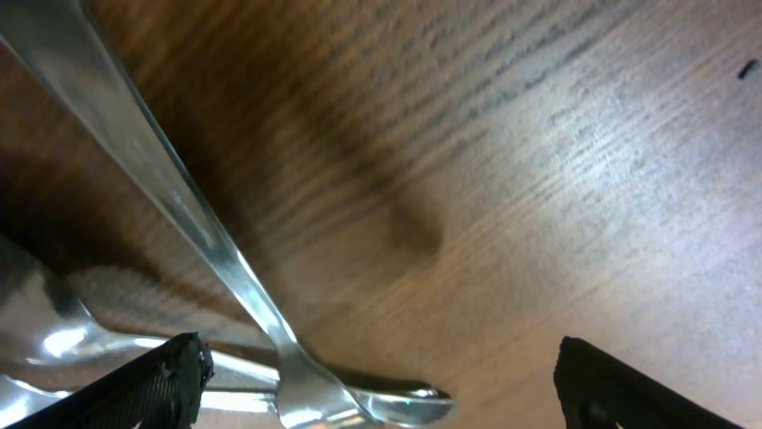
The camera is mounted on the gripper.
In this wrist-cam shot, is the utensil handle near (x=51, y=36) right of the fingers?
No.

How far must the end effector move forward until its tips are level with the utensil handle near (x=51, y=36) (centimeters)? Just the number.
1.2

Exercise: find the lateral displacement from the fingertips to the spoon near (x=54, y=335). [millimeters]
96 to the left

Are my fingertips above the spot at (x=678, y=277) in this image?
No.

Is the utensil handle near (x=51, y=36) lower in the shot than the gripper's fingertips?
No.

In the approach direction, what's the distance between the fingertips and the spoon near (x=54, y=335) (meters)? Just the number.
0.016

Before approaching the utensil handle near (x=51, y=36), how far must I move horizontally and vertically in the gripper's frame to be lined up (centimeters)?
6.5 to the left and 7.1 up

